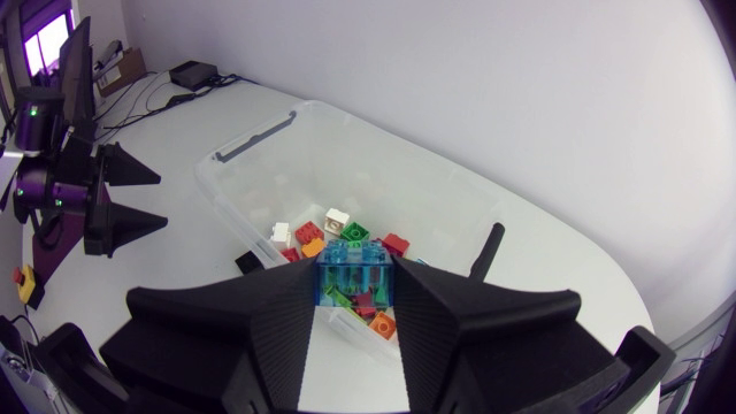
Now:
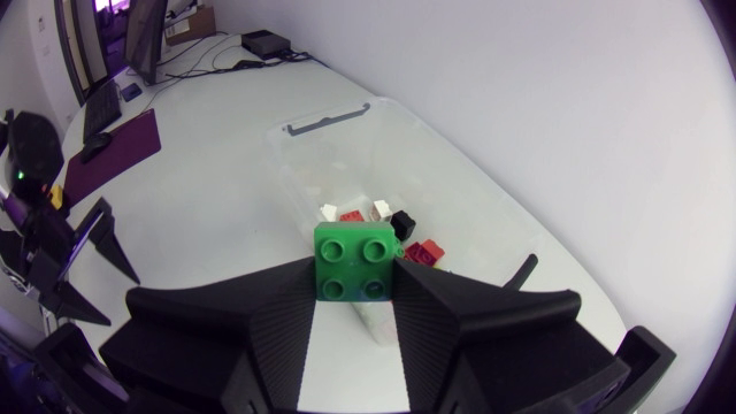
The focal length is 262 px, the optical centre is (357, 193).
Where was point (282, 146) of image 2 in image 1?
[216, 175]
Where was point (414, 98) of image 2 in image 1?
[347, 94]
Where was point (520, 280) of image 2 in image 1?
[489, 254]
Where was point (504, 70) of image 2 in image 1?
[430, 45]
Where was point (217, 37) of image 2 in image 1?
[148, 78]
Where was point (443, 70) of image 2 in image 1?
[369, 60]
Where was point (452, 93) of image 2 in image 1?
[383, 81]
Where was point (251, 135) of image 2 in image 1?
[193, 170]
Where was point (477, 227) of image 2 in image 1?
[434, 208]
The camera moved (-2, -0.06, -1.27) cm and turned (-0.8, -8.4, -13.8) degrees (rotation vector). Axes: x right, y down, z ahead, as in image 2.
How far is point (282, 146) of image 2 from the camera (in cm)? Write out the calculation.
Same point in image 1: (216, 175)
Lens distortion: too large to triangulate
Depth ≈ 29.3 cm
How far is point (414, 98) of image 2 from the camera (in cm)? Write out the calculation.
Same point in image 1: (347, 94)
Lens distortion: small
With the camera's turn undone = (347, 94) rotated by (0.8, 8.4, 13.8) degrees = (410, 94)
Parallax in x = 410 - 414 = -4 px, too small to triangulate
Depth ≈ 61.9 cm
